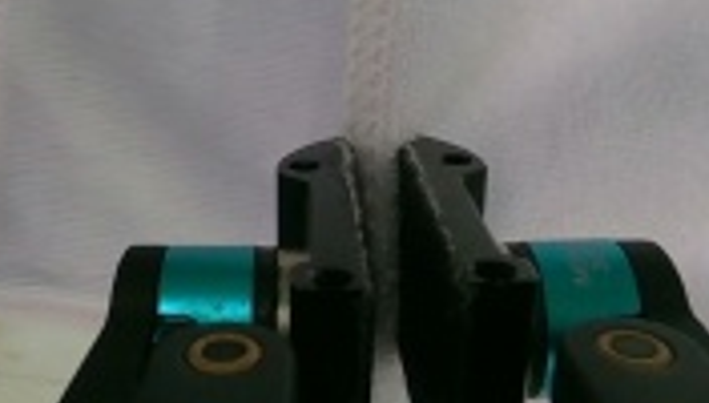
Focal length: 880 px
Q: If I'm looking through this camera, how far away is the spot at pixel (86, 219)?
[a] 11.2 in
[b] 6.5 in
A: b
Q: Give the depth of the spot at pixel (239, 171) relative to the camera.
[a] 12.4 in
[b] 43.5 in
[c] 23.2 in
[d] 6.6 in
A: d
Q: From this vantage point, how far off is the spot at pixel (618, 122)?
[a] 2.0 in
[b] 6.7 in
[c] 12.1 in
[d] 3.7 in
A: b
